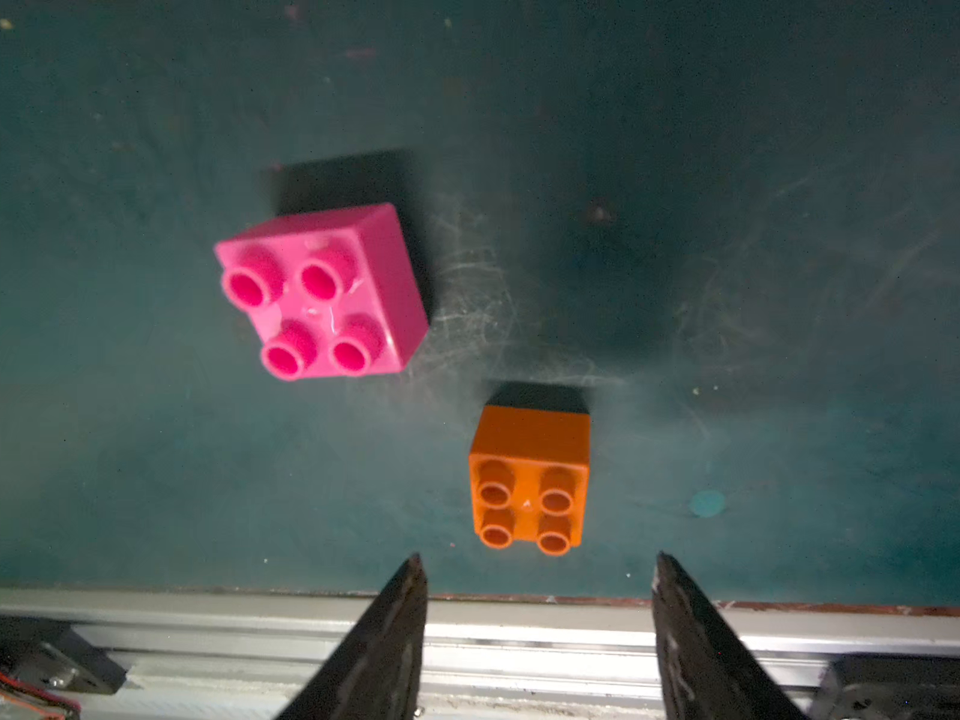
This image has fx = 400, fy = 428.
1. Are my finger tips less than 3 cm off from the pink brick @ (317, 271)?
No.
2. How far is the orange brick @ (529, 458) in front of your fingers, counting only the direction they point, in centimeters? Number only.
2.0
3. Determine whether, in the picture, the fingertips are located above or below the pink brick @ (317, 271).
Below.
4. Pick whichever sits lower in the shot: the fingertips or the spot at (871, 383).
The fingertips.
